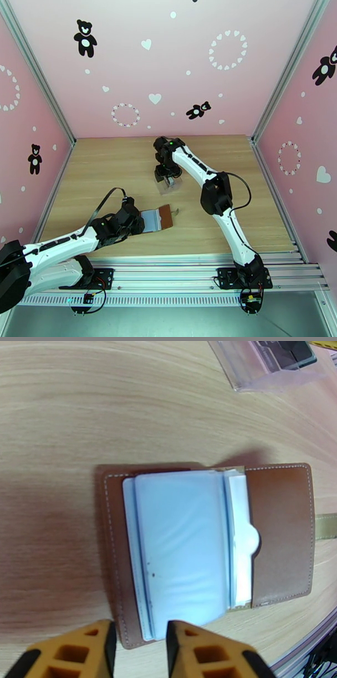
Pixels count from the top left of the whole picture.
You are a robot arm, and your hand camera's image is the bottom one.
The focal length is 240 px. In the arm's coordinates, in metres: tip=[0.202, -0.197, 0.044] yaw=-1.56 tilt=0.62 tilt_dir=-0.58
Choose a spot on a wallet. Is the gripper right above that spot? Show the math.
Wallet: pixel (207, 552)
Going straight down, the gripper lands at: (119, 605)
Offset right in the picture: about 0.053 m
Offset up in the picture: about 0.026 m
Picture right, in the arm's axes = (cos(yaw), sin(yaw)) = (cos(-1.56), sin(-1.56)) = (0.011, -1.000)
Picture up, in the arm's axes = (-sin(yaw), cos(yaw)) = (1.000, 0.011)
Move = offset right * picture right + offset up * picture up = 0.053 * (0.011, -1.000) + 0.026 * (1.000, 0.011) = (0.027, -0.053) m
Target = tip + move = (0.202, -0.197) + (0.027, -0.053) = (0.229, -0.250) m
Distance to move = sqrt(0.027^2 + (-0.053)^2) = 0.059 m
Lined up (within 0.02 m)? 0.059 >= 0.02, so no
